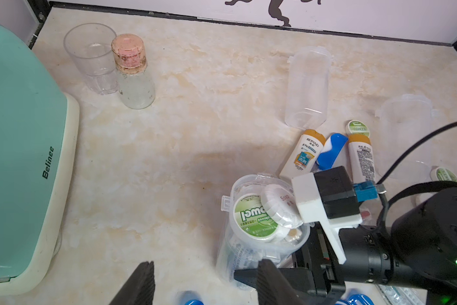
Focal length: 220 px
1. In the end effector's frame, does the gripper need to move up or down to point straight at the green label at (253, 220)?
Down
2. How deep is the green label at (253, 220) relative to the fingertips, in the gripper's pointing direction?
3.5 inches
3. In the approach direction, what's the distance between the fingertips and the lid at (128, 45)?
11.5 inches
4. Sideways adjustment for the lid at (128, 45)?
Left by 4.4 inches
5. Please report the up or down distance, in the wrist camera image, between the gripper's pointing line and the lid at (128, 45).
Up by 2.8 inches
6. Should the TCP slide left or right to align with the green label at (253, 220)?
Right
